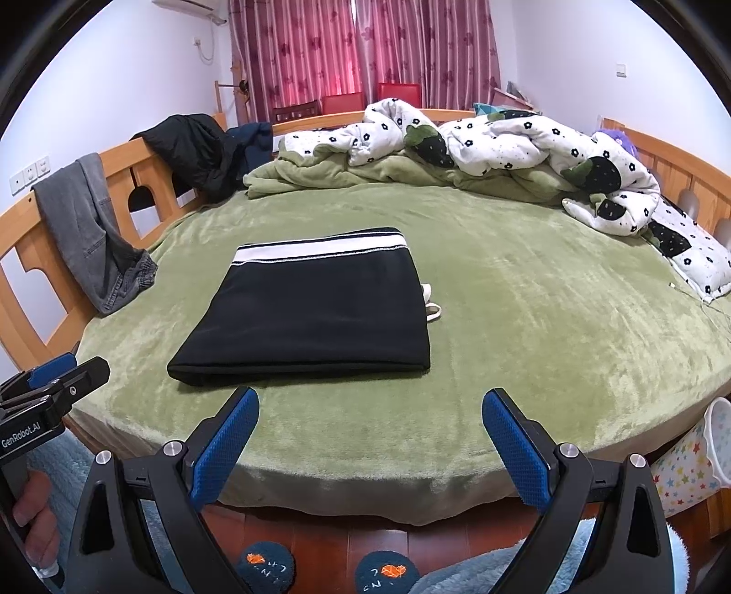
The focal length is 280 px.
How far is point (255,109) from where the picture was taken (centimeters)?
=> Point (255,109) sits about 219.9 cm away.
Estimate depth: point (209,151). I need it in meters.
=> I'd say 0.856 m.
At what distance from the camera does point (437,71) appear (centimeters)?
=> Around 188.1 cm.
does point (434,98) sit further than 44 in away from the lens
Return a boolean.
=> True
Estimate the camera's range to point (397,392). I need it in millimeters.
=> It's roughly 306 mm from the lens.
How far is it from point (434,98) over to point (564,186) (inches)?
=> It's about 83.8 in.
